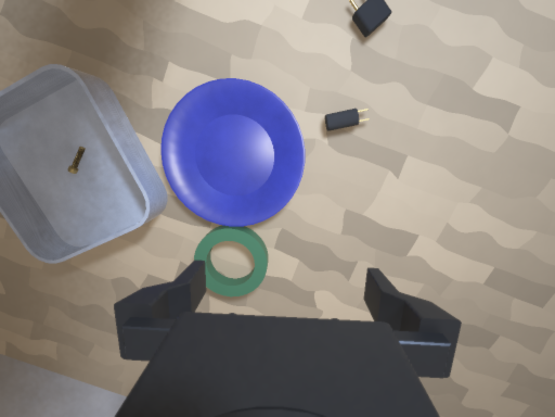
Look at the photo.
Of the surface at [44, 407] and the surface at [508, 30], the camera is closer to the surface at [508, 30].
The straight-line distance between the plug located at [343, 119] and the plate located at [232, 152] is sixteen centimetres.
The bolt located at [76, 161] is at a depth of forty centimetres.
